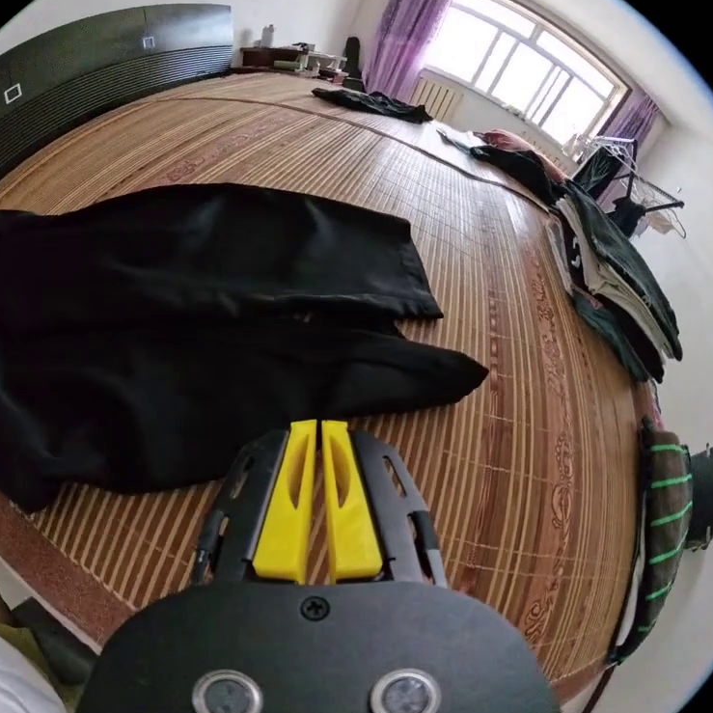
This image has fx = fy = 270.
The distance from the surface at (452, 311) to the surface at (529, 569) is 27.9 centimeters.
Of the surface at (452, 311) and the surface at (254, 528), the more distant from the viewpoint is the surface at (452, 311).
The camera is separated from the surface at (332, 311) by 23.9 centimeters.
